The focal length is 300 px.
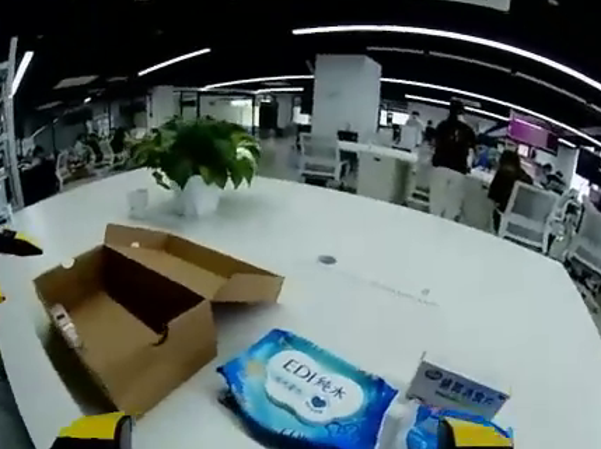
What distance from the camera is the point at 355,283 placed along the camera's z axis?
53.7 cm

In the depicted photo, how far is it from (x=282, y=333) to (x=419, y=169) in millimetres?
3003

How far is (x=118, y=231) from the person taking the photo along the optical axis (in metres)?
0.475

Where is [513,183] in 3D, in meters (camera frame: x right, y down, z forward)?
(1.778, -0.437, 2.026)

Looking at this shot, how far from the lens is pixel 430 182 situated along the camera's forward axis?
2706mm

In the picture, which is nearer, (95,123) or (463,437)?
(463,437)

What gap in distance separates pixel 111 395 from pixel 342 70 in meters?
5.950

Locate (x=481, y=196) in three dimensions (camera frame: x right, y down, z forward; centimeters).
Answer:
(178.3, -35.8, 256.2)

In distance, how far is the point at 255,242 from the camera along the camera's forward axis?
0.679m

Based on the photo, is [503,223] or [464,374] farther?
[503,223]

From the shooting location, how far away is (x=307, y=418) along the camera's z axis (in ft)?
0.759

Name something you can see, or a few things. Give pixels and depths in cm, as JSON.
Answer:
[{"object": "wipes pack", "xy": [306, 397], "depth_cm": 25.4}, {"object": "box", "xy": [136, 316], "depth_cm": 39.5}]

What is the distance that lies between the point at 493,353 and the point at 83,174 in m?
5.780

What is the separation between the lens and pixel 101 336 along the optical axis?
1.126ft

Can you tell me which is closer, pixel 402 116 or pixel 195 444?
pixel 195 444

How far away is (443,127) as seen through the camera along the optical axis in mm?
2482

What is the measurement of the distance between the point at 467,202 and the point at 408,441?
9.698 ft

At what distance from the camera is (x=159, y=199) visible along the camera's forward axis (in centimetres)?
102.9
